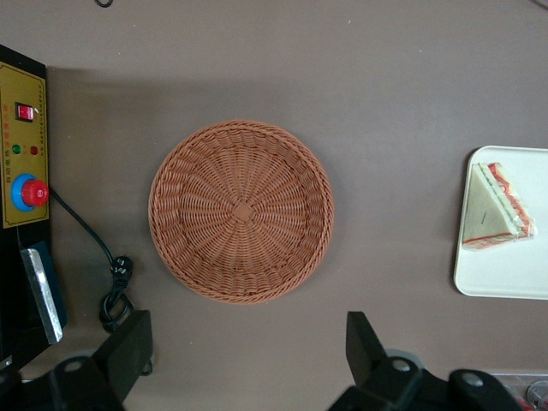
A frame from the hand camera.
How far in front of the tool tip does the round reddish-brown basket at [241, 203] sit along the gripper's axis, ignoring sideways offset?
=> 40.6 centimeters.
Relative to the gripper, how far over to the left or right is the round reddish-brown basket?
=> 4.5 centimeters left.
